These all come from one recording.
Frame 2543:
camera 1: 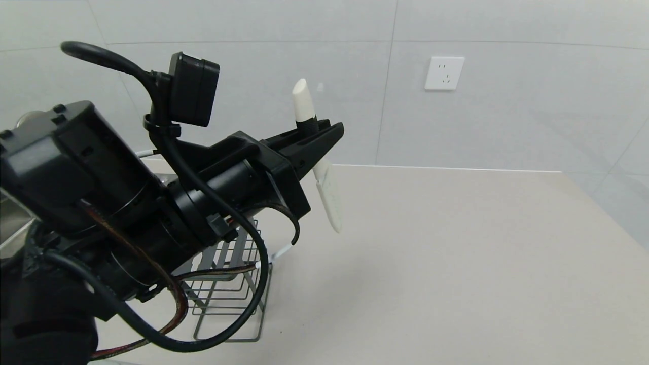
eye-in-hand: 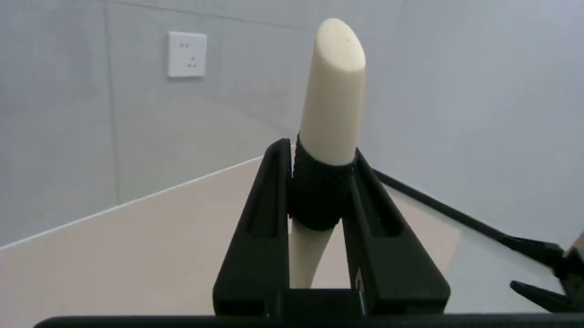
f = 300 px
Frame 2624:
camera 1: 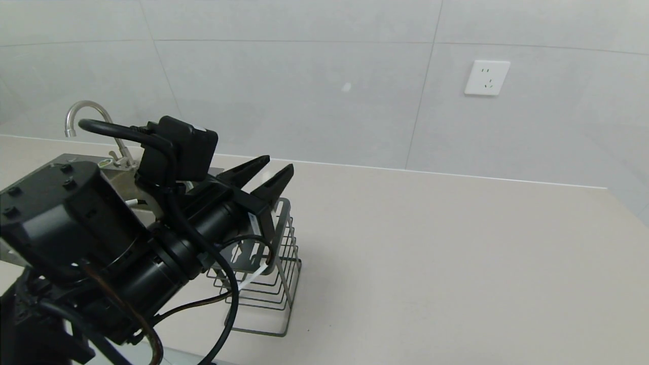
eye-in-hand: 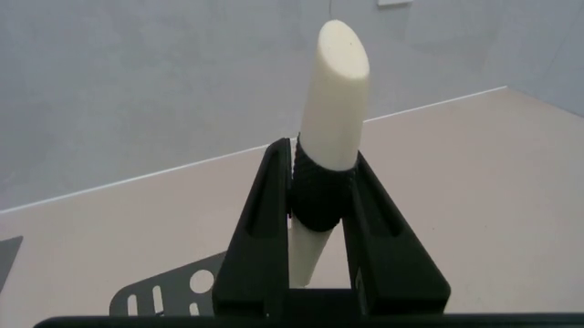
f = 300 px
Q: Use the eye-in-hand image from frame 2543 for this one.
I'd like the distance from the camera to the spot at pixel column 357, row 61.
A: Roughly 7.9 centimetres.
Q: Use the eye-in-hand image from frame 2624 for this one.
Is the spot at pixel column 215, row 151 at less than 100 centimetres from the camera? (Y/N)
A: Y.
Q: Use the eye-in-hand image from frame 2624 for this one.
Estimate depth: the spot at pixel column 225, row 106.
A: The spot at pixel column 225, row 106 sits about 50.7 centimetres away.
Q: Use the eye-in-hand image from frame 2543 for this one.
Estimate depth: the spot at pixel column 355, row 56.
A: Depth: 8.0 centimetres.
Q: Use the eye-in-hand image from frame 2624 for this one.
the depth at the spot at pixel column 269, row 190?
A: The spot at pixel column 269, row 190 sits about 9.2 centimetres away.
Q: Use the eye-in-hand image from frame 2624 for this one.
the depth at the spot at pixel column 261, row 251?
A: Roughly 7.2 centimetres.
